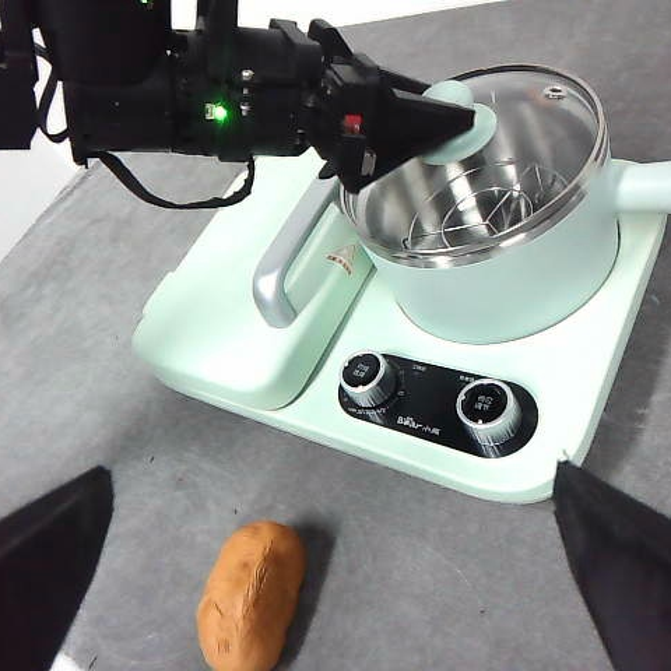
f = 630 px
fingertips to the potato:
0.29 meters
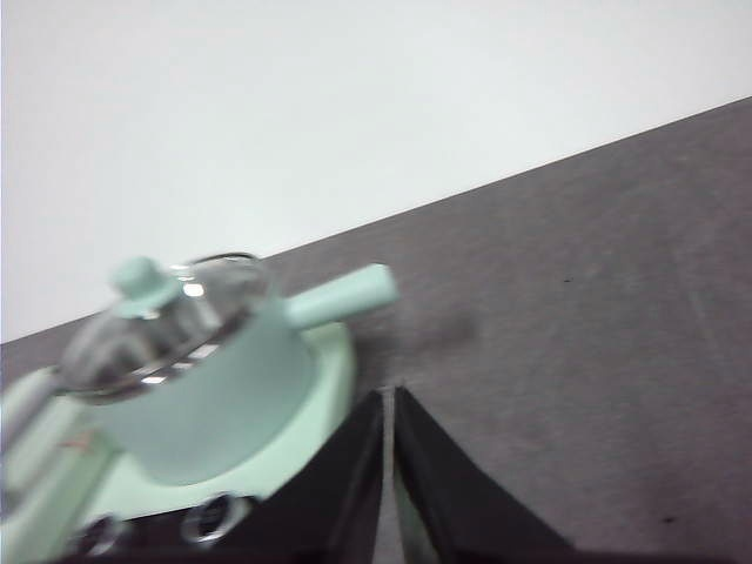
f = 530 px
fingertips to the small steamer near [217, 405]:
0.24 meters
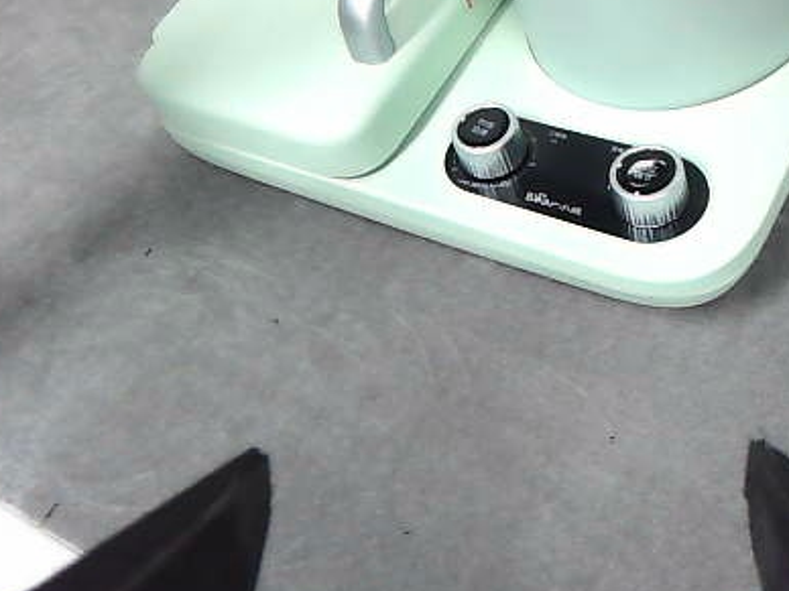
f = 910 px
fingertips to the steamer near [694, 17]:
0.31 meters
